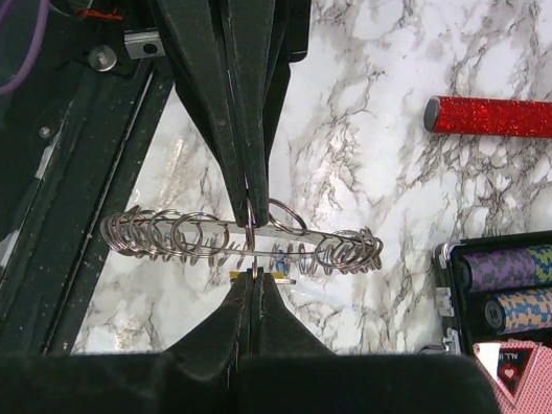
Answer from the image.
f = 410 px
The camera depth at the spot at pixel (23, 67) is 360 mm.
The spot at pixel (32, 309) and the spot at pixel (447, 368) differ in depth, and the closer of them is the spot at pixel (447, 368).
The depth of the spot at pixel (221, 46) is 132 mm.
The depth of the spot at pixel (150, 167) is 438 mm.
In the depth comparison of the spot at pixel (548, 63) and the spot at pixel (47, 229), the closer one is the spot at pixel (47, 229).
